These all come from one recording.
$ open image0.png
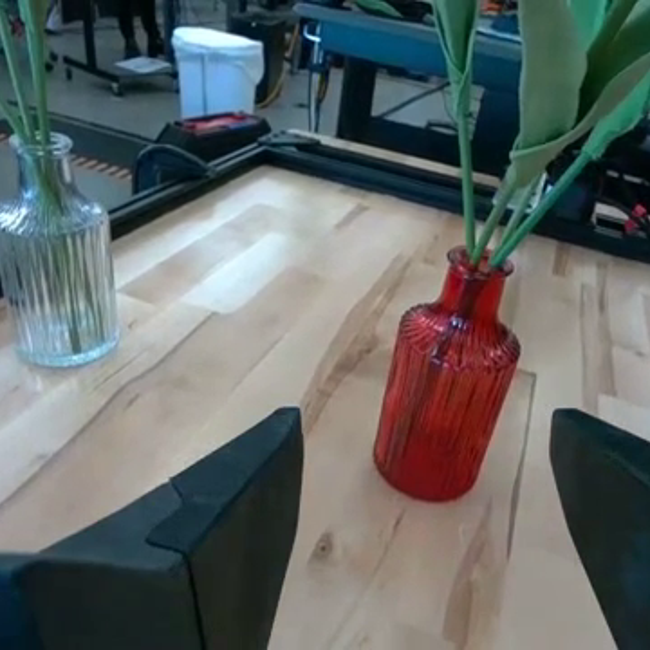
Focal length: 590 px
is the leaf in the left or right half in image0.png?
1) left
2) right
2) right
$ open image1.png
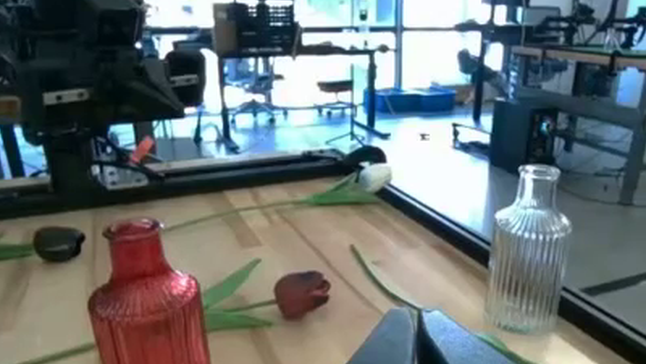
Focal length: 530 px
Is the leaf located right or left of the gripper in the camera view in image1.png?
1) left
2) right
1) left
